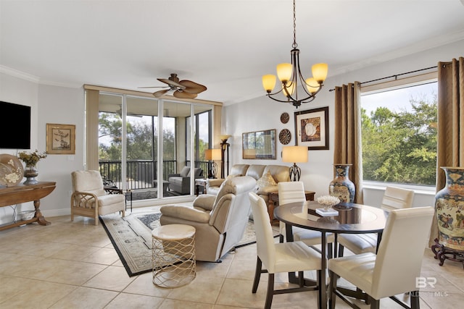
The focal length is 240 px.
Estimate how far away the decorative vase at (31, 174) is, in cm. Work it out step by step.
Endpoints: (31, 165), (31, 184)
True span ~ 32.9 cm
Span in pixels = 184 - 165 = 19 px
Depth = focal length * true span / span in pixels = 240 * 32.9 / 19 = 415.6 cm
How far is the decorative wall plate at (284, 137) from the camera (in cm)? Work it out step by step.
Endpoints: (285, 128), (285, 145)
True span ~ 35.3 cm
Span in pixels = 145 - 128 = 17 px
Depth = focal length * true span / span in pixels = 240 * 35.3 / 17 = 498.4 cm
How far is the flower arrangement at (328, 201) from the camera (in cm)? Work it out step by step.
Endpoints: (316, 198), (339, 203)
True span ~ 22.0 cm
Span in pixels = sqrt((339 - 316)**2 + (203 - 198)**2) = 24 px
Depth = focal length * true span / span in pixels = 240 * 22.0 / 24 = 220.0 cm
